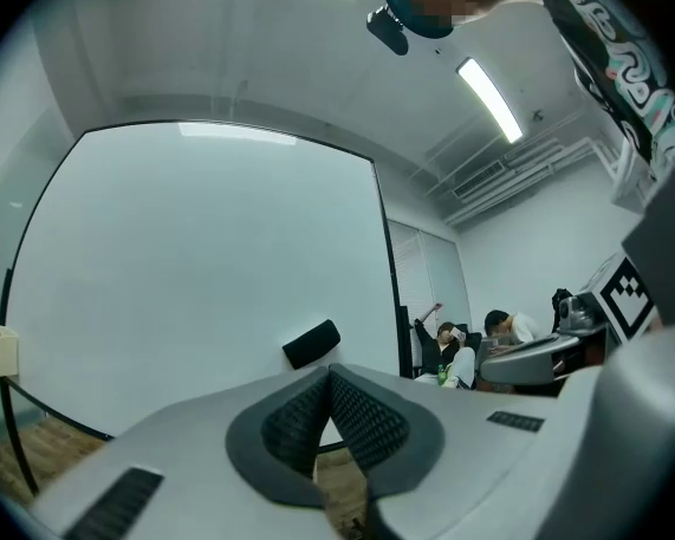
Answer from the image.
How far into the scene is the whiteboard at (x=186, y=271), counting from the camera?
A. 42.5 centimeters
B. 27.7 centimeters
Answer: B
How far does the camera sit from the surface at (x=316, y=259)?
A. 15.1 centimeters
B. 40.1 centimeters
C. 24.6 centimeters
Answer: B
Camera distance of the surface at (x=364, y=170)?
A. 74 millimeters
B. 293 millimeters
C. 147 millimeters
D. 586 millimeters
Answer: D
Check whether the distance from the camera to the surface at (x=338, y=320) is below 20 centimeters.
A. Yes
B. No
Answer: B
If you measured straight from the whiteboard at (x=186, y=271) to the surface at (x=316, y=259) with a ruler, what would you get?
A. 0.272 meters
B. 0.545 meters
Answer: A
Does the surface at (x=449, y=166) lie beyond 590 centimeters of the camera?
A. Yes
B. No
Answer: B
